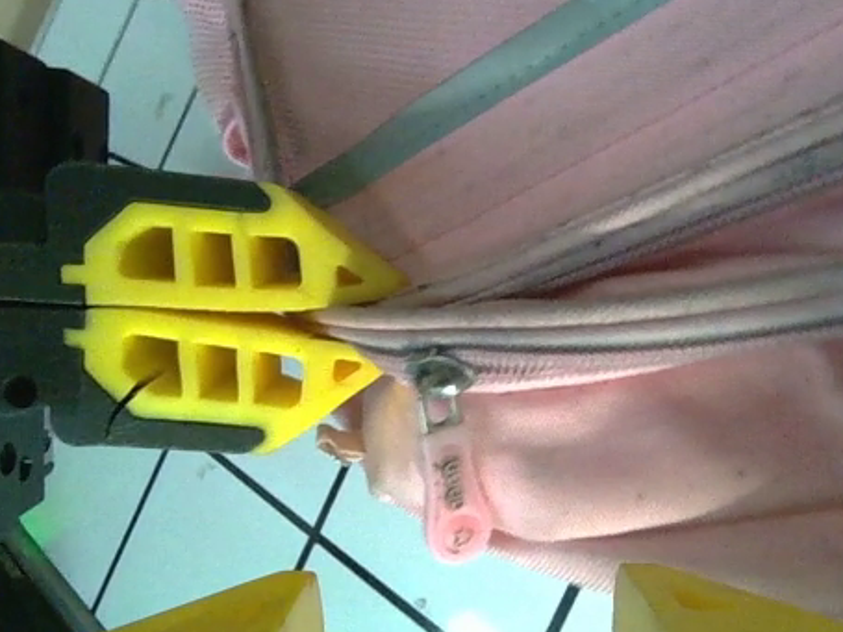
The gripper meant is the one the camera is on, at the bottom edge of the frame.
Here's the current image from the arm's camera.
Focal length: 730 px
Q1. Give the up/down error between the gripper's forward axis and the bag at (692, 162), measured in the wrist camera view. Measure in mm. Return JSON. Positive means up.
A1. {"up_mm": 42}

Q2. Need to know: does aligning with the bag at (692, 162) require a leftward move of the jaws? Return JSON.
A2. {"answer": false}

Q3. depth from camera for the bag at (692, 162)
Measure in mm. Return JSON.
A3. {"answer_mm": 130}

